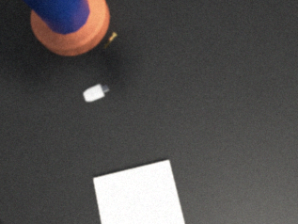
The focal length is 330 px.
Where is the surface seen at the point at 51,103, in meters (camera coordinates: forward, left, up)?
(0.377, 0.111, 0.009)

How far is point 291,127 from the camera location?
13.32 inches

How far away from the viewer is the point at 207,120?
1.150 ft

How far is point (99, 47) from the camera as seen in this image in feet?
1.26

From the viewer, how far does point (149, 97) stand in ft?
1.19

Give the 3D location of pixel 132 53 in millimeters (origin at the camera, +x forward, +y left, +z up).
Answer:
(378, 18, 67)

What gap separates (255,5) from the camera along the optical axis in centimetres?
37.2

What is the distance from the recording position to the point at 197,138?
1.140 feet

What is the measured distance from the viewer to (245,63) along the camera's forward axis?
1.177 feet

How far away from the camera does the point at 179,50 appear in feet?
1.22

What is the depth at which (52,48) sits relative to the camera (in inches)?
14.70
